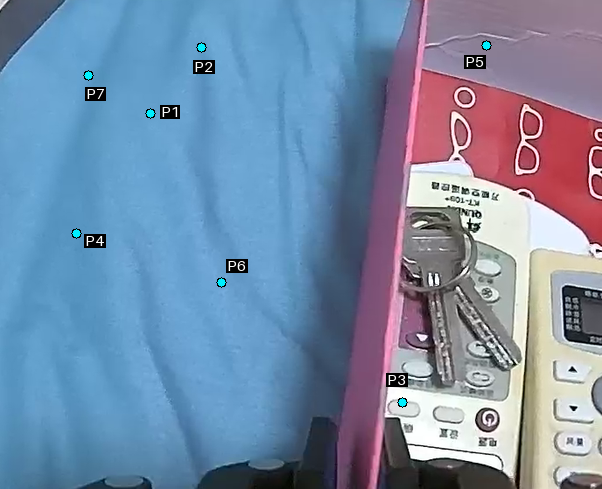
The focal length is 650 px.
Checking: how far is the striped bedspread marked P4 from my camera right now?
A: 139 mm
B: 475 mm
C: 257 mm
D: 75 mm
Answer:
C: 257 mm
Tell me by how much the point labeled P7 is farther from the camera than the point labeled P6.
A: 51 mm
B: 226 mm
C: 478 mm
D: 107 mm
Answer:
A: 51 mm
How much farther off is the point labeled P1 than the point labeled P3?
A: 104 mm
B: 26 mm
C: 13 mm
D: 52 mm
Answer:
A: 104 mm
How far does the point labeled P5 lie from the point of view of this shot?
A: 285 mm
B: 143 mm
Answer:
A: 285 mm
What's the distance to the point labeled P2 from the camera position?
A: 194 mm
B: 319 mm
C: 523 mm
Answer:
B: 319 mm
